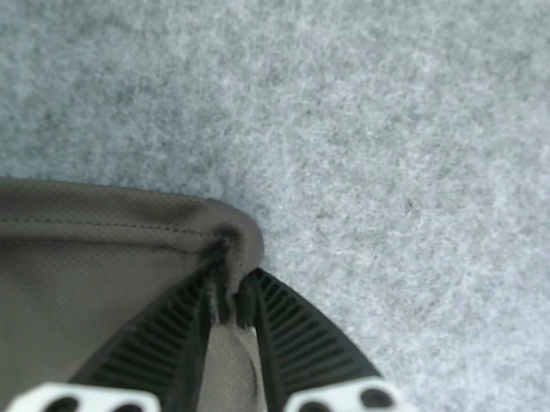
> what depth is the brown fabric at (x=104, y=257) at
4.3 inches.
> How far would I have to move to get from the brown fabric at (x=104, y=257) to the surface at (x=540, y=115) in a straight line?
5.5 inches.
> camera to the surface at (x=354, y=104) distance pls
4.7 inches.
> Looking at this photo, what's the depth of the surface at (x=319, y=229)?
4.9 inches.
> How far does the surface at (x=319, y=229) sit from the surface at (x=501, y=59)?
3.0 inches.
